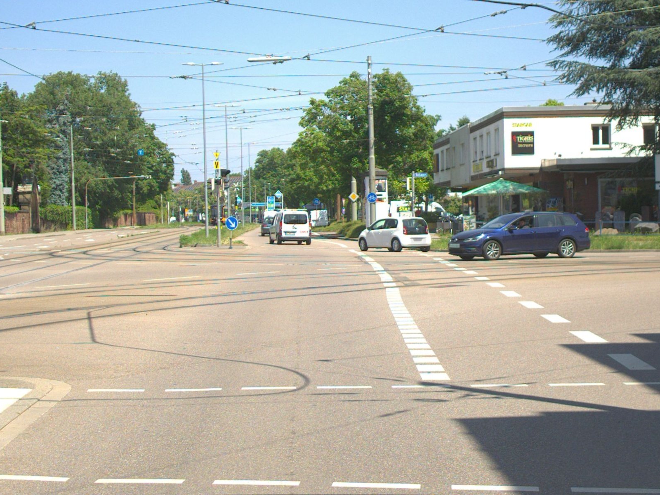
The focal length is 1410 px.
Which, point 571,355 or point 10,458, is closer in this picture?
point 10,458

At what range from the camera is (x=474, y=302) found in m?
23.4

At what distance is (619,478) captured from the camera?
8.41m

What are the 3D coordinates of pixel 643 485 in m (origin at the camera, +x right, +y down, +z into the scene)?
(1.80, 1.36, 8.14)

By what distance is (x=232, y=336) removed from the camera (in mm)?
17396

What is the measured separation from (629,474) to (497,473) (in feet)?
2.59

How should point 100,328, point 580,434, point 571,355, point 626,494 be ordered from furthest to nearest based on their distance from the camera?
1. point 100,328
2. point 571,355
3. point 580,434
4. point 626,494

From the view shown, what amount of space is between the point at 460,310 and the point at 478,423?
37.5ft

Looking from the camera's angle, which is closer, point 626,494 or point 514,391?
point 626,494

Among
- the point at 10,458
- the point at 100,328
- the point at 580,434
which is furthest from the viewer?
the point at 100,328

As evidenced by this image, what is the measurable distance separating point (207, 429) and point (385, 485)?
2371 millimetres

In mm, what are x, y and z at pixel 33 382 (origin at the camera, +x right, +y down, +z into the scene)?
(-2694, 1217, 12807)

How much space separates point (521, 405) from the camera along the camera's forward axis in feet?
36.8

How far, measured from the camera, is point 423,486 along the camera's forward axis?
317 inches

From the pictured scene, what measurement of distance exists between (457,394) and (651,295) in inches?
532

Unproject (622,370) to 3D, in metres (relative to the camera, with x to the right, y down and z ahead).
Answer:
(2.81, 1.17, 13.59)

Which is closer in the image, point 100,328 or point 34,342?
point 34,342

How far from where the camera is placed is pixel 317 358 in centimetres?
1485

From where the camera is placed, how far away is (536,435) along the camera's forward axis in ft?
32.4

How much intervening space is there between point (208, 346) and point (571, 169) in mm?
62533

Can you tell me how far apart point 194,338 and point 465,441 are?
8.11 metres

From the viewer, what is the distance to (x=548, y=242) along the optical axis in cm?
4314

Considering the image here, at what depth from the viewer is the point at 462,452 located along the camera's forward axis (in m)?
9.23
